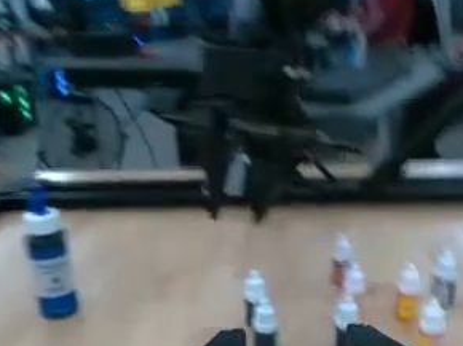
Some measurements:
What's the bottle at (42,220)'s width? approximately 3.2 centimetres
